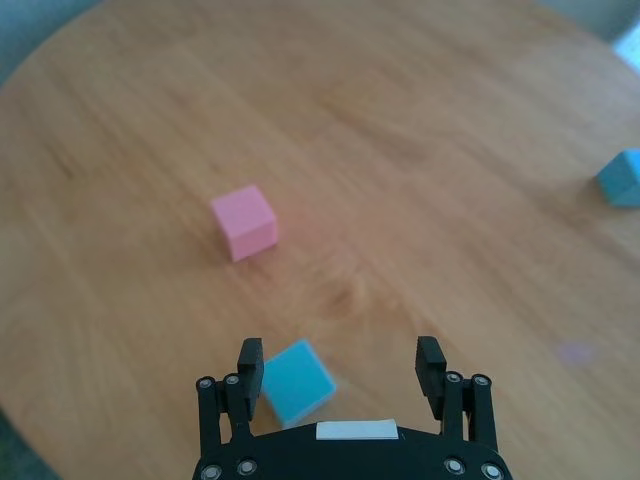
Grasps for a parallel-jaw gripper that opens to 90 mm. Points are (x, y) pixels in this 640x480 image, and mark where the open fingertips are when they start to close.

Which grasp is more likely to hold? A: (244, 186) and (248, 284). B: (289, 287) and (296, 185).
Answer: A

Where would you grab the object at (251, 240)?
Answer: [[205, 247], [281, 215]]

